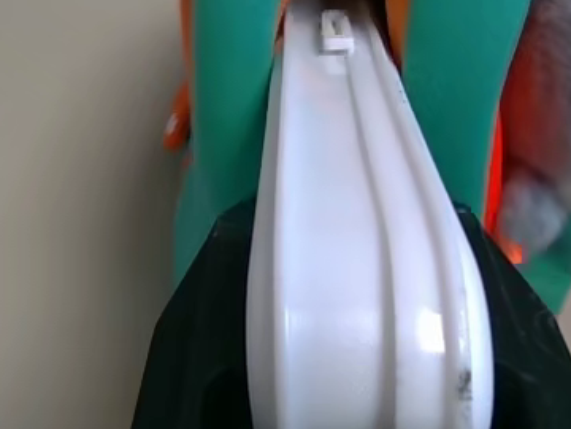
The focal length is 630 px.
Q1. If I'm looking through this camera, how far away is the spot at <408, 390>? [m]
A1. About 0.070 metres.

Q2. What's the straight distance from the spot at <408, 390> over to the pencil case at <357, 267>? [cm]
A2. It comes to 1.6 centimetres.

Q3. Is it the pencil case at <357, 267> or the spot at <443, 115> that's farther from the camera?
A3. The spot at <443, 115> is further away.

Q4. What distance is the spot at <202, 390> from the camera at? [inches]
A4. The depth is 3.0 inches.

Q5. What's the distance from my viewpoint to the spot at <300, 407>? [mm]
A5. Its depth is about 71 millimetres.

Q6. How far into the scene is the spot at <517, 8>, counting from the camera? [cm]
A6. Somewhere near 12.4 centimetres.

